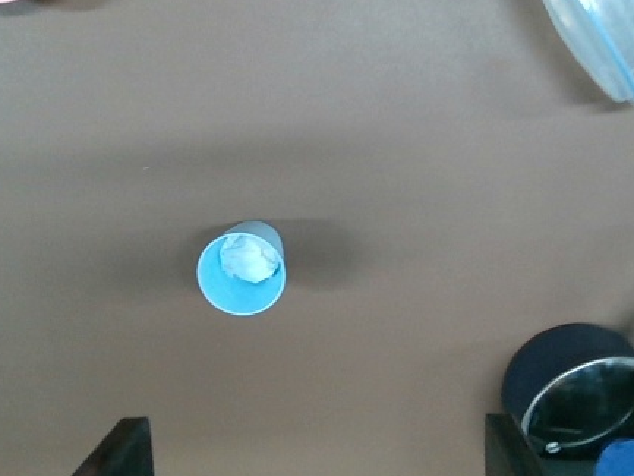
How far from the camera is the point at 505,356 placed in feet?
1.97

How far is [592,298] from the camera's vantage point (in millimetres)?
575

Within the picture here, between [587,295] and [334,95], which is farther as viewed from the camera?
[587,295]

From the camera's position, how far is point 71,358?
24.48 inches

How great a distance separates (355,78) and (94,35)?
0.791 feet

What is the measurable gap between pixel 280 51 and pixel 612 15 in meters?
0.29

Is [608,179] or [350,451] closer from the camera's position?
[608,179]

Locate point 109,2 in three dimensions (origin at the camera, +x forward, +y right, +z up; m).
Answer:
(0.514, -0.187, 0.213)

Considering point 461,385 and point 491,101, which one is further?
point 461,385

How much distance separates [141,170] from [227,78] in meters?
0.12

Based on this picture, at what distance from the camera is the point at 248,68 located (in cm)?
52.4

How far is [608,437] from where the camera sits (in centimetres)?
56.9

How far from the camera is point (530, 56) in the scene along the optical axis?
508 mm

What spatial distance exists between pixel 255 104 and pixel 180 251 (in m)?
0.17

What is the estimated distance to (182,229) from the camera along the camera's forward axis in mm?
574

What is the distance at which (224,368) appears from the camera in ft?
2.02

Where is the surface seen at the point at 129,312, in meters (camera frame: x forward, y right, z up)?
(0.603, -0.193, -0.077)

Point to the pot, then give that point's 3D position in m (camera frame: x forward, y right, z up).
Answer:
(603, 412), at (0.565, 0.294, -0.179)
